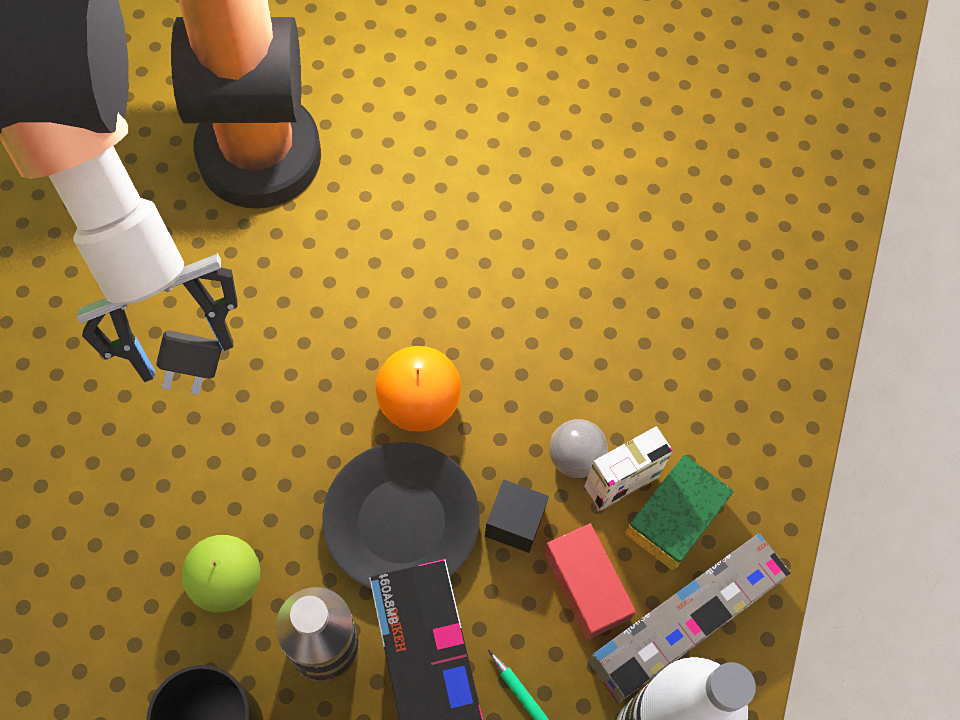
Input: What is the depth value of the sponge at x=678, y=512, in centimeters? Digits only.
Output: 110.5
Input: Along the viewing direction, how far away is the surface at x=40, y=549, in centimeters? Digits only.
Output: 110.8
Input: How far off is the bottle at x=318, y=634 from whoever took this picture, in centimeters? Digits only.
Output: 95.9
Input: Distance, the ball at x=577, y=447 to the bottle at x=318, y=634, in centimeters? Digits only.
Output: 30.4
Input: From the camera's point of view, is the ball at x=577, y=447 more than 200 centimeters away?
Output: nope
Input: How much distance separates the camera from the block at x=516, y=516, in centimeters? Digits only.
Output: 108.9
